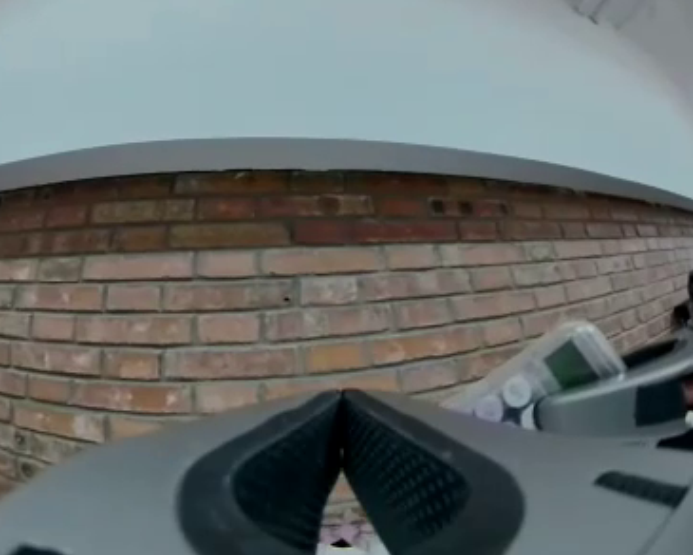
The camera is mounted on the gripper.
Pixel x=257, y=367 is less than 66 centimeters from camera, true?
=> yep
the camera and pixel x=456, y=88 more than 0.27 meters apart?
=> yep
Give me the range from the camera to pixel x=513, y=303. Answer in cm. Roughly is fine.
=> 59 centimeters
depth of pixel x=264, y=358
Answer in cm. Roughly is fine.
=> 47 centimeters
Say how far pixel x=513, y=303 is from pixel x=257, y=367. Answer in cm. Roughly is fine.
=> 54 centimeters
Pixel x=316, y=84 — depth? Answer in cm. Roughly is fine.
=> 45 centimeters
